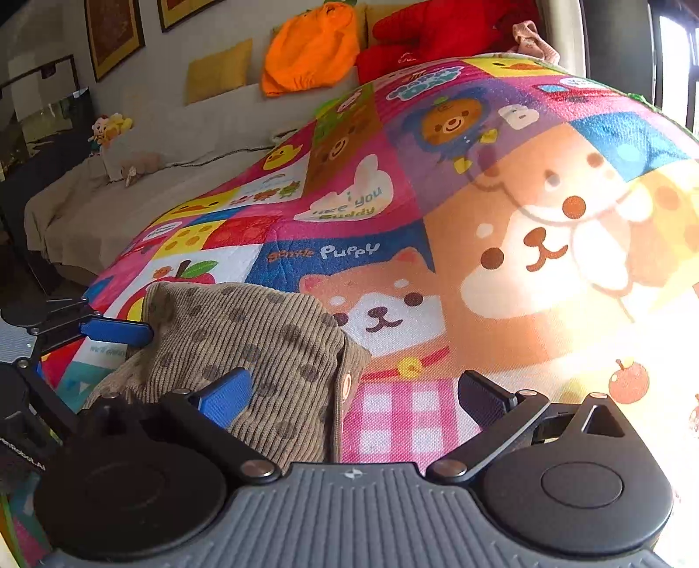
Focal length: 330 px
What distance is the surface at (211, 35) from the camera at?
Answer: 106.8 centimeters.
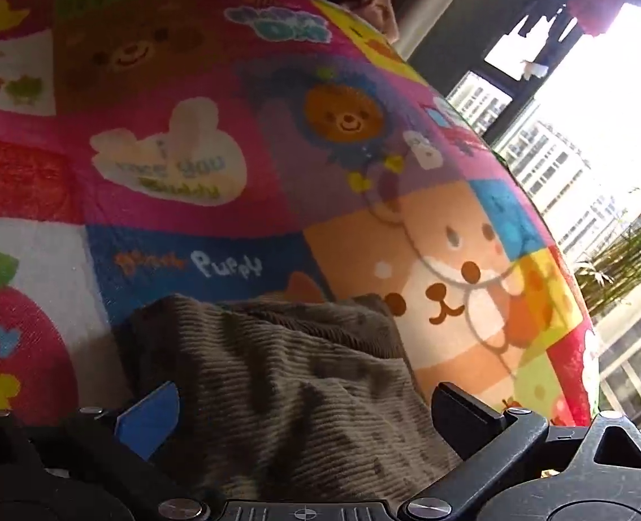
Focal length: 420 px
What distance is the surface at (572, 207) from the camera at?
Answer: 223.7 centimeters.
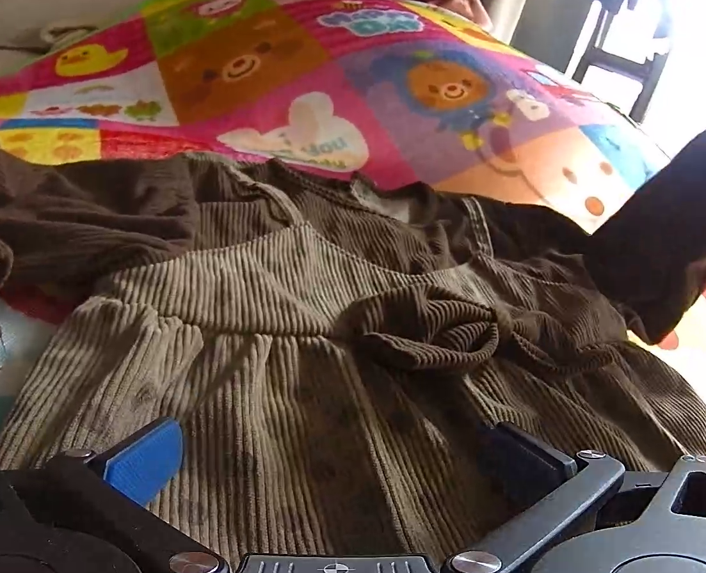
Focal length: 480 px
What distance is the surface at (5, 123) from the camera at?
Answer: 33.1 centimeters.
